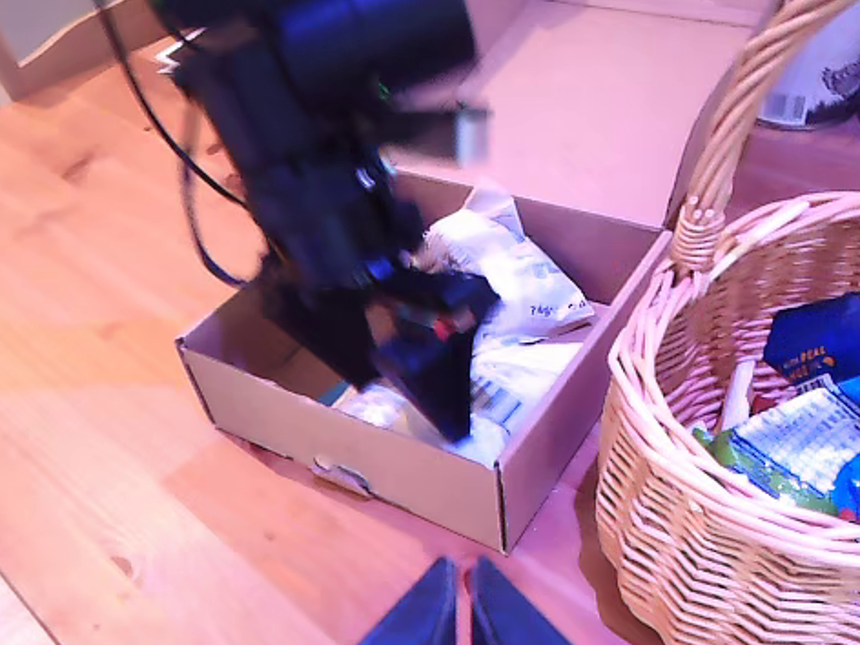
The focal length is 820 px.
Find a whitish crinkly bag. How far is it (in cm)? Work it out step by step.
Location: (480, 241)
Opposite edges: (451, 215), (549, 335)
Size in the image = √((549 - 451)² + (335 - 215)²) = 155 px
Actual size ≈ 9.9 cm
Distance = focal length · actual size / size in the image = 820 · 9.9 / 155 = 52.4 cm
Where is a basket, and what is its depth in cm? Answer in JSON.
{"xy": [820, 614], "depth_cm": 27.3}
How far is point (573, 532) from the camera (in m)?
0.41
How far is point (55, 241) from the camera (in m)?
0.65
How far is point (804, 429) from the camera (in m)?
0.30
